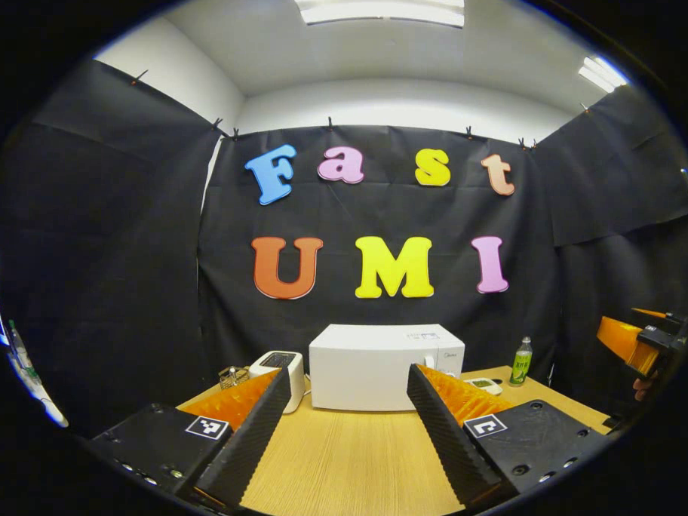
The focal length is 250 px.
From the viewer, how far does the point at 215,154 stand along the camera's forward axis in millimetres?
1035

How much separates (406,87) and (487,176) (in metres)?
1.179

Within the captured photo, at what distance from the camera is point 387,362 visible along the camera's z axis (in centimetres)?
53.0

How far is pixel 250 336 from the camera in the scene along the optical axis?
925mm

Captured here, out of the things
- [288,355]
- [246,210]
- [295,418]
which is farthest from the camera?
[246,210]

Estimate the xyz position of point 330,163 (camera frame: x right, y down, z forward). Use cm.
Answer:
(-7.0, -51.8, 108.1)

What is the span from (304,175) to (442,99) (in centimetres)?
128.6

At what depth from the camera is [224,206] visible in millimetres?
1012

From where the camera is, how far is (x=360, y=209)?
3.437 feet

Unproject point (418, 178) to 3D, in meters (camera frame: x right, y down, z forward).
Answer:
(0.349, -0.433, 1.055)

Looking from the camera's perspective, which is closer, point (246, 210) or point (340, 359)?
point (340, 359)

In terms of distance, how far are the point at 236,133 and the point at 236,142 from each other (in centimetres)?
7.9

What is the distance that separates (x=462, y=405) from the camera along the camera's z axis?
0.270 feet

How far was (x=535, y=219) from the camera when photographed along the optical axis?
0.933 metres

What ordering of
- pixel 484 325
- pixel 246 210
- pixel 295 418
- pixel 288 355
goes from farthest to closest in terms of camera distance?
pixel 246 210
pixel 484 325
pixel 288 355
pixel 295 418

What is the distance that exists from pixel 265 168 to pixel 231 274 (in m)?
0.592

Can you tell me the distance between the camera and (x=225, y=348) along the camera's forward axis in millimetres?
921

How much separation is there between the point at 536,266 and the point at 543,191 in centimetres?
49.3

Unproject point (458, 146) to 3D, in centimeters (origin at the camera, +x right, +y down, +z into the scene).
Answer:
(60.0, -68.3, 106.0)

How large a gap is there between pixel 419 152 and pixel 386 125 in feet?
0.879

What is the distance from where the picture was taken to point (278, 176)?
3.496 feet

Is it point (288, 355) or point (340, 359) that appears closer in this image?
point (340, 359)

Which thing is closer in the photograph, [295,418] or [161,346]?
[295,418]
